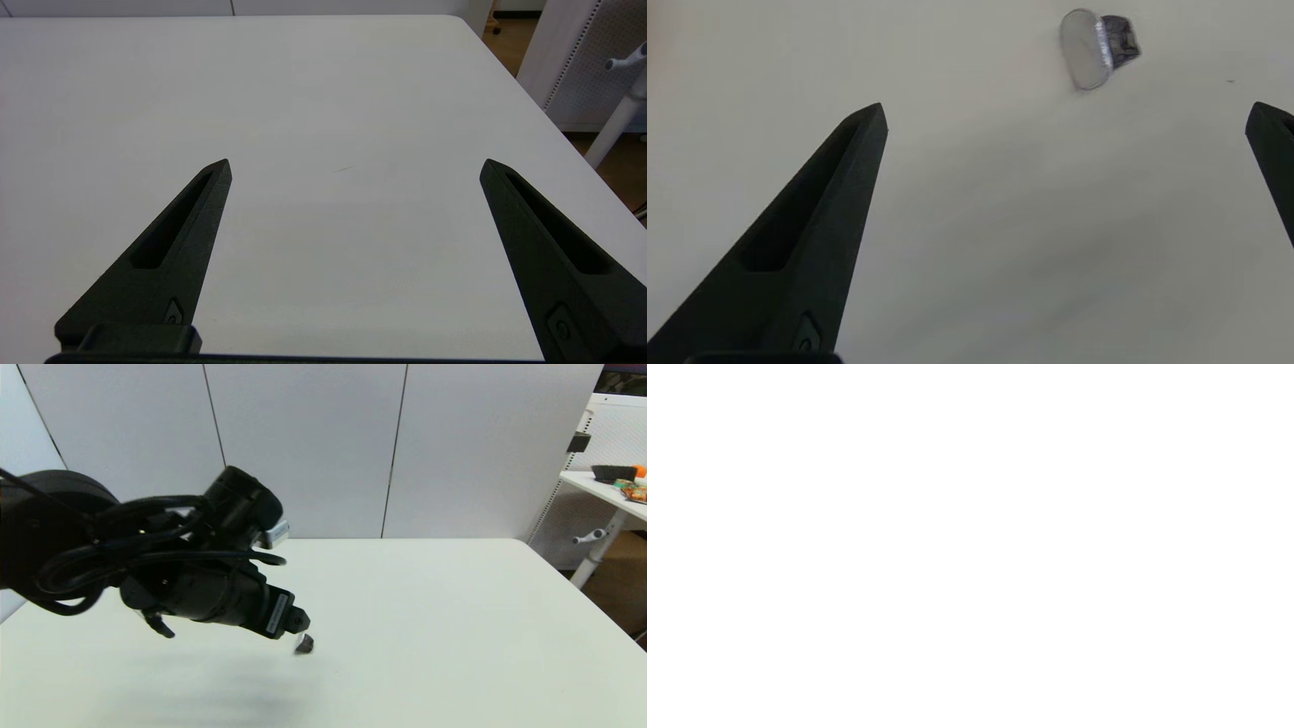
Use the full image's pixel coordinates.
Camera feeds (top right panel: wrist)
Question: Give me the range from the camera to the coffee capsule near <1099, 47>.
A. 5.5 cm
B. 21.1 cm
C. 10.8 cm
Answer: B.

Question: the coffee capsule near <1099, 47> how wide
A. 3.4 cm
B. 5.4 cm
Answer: A.

